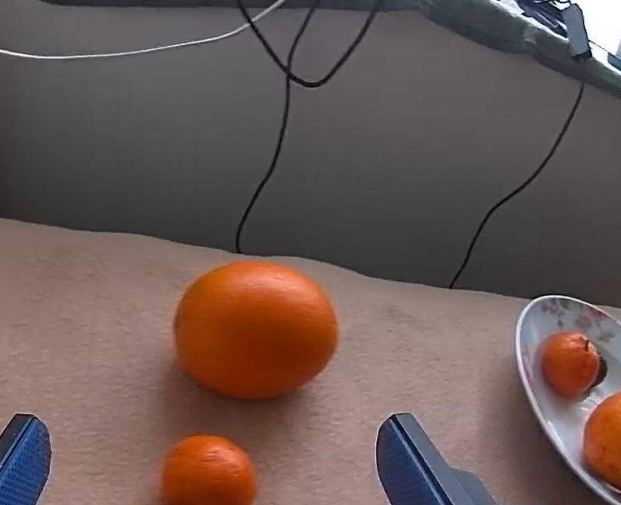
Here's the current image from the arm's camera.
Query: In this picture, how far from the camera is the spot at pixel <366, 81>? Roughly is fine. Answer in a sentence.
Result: The spot at pixel <366, 81> sits 16 inches from the camera.
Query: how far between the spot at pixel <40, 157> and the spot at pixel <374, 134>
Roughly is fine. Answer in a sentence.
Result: The distance separating the spot at pixel <40, 157> and the spot at pixel <374, 134> is roughly 12 inches.
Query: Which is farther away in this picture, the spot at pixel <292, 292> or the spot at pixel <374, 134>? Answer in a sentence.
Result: From the camera's viewpoint, the farther of the spot at pixel <292, 292> and the spot at pixel <374, 134> is the spot at pixel <374, 134>.
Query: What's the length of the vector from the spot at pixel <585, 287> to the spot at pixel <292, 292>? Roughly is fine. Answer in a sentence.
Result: The spot at pixel <292, 292> lies at a distance from the spot at pixel <585, 287> of about 22 inches.
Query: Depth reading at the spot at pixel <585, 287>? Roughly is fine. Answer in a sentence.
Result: The camera's distance to the spot at pixel <585, 287> comes out to 25 inches.
